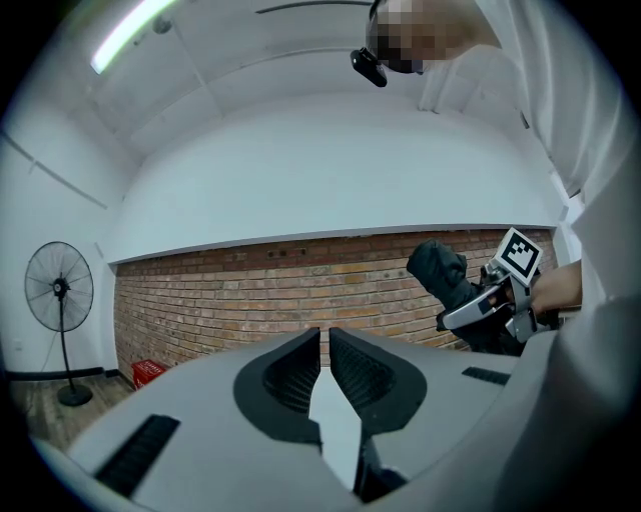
Determine the distance from the point at (329, 158) to the umbrella at (441, 273).
Options: 60.7 in | 20.7 in | 12.1 in | 35.5 in

35.5 in

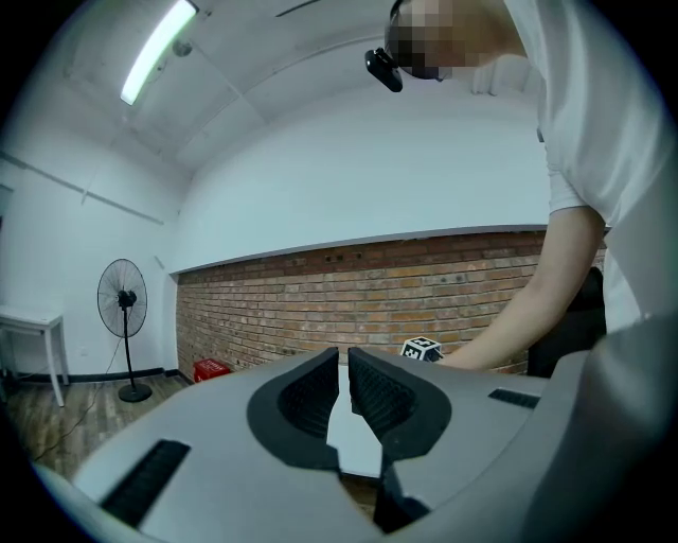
Determine the distance from the red box at (213, 368) to the point at (301, 130).
Options: 56.9 in | 82.6 in

82.6 in

